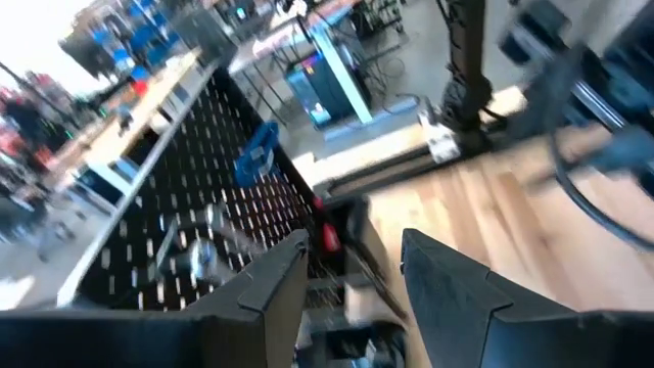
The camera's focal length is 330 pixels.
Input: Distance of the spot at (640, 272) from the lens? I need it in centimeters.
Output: approx. 41.4 cm
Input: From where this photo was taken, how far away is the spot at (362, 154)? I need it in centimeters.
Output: approx. 84.6 cm
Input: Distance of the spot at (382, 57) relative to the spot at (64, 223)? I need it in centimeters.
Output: approx. 365.8 cm
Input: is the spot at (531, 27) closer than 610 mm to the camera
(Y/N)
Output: Y
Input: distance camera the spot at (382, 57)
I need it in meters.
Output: approx. 2.884 m
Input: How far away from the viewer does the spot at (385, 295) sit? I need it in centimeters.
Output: approx. 44.7 cm
